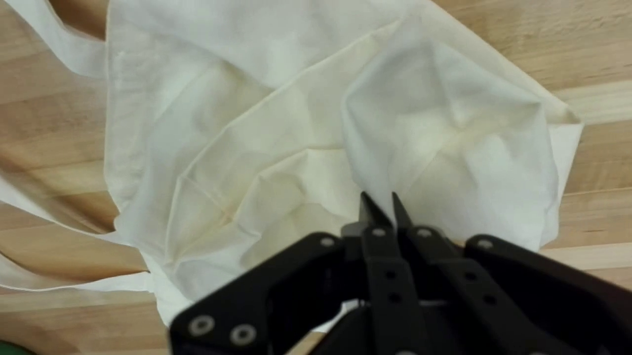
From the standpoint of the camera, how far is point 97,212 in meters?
0.297

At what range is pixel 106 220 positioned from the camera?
0.302 m

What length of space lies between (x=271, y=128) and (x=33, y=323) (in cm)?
38.4

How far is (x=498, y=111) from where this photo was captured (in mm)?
180

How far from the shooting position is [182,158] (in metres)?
0.228

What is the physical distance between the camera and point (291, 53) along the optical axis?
0.201 metres

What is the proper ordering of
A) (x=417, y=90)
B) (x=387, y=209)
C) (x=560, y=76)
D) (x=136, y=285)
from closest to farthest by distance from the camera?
1. (x=387, y=209)
2. (x=417, y=90)
3. (x=560, y=76)
4. (x=136, y=285)

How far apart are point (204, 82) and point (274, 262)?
0.475 feet

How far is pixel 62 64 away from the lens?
22.9cm

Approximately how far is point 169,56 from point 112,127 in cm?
6.5

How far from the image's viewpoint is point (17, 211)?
0.302 metres

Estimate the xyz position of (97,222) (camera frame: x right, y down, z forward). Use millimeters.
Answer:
(-184, 37, 303)

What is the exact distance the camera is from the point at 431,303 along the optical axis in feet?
0.312

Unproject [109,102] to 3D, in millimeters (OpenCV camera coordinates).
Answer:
(-129, -47, 226)

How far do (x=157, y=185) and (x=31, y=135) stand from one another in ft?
0.357

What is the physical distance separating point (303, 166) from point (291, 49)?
0.219 ft

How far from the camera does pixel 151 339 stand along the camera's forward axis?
40.1 centimetres

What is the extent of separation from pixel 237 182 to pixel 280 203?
3.1 centimetres

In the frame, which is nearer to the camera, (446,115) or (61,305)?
(446,115)

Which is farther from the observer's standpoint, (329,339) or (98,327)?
(98,327)

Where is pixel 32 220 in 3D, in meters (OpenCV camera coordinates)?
(-0.241, 0.036, 0.307)

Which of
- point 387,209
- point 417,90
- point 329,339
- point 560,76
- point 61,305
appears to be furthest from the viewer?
point 61,305

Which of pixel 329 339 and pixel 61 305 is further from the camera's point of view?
pixel 61 305
